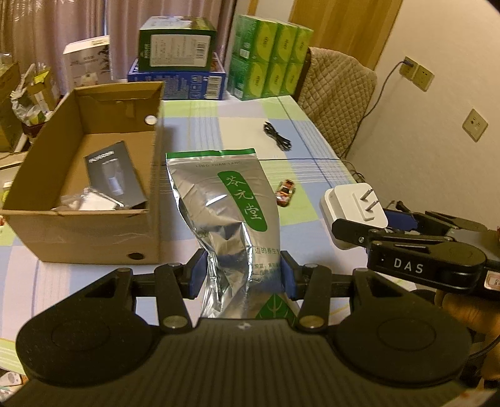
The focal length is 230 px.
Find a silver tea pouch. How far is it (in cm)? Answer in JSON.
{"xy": [224, 197], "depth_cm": 15.0}
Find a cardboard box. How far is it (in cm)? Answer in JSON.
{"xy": [92, 117], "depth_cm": 43.0}
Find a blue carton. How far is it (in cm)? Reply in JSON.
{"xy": [183, 85], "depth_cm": 58.6}
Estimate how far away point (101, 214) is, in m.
0.208
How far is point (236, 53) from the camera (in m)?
0.599
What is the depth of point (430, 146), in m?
0.691
